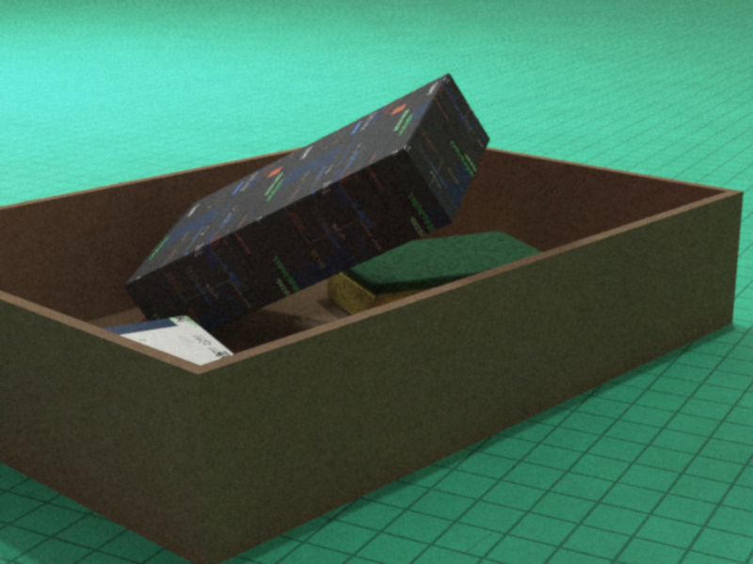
depth from camera for the box at (316, 211)
[A] 63.2 centimeters
[B] 120.8 centimeters
Answer: A
depth from camera for the point at (197, 288)
[A] 144.7 centimeters
[B] 67.4 centimeters
[C] 14.6 centimeters
[D] 31.4 centimeters
Answer: B
depth from camera for the point at (526, 134)
[A] 74.8 centimeters
[B] 219.4 centimeters
[C] 128.1 centimeters
Answer: C
depth from camera for the point at (484, 146)
[A] 28.5 centimeters
[B] 68.0 centimeters
[C] 44.0 centimeters
[D] 18.4 centimeters
Answer: B
depth from camera for the point at (99, 426)
[A] 51.3 centimeters
[B] 28.8 centimeters
Answer: A
depth from camera for the point at (691, 91)
[A] 90.0 centimeters
[B] 153.4 centimeters
Answer: B
